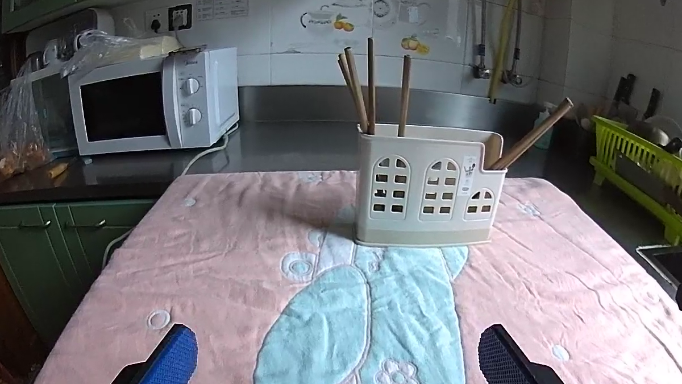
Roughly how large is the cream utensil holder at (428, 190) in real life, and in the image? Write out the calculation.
Real span: about 15.8 cm
Edges: (428, 246), (432, 127)
Apparent span = sqrt((432 - 428)^2 + (246 - 127)^2) = 119 px
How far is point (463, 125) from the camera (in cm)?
118.2
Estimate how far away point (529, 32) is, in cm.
100.3
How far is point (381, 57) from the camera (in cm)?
107.3
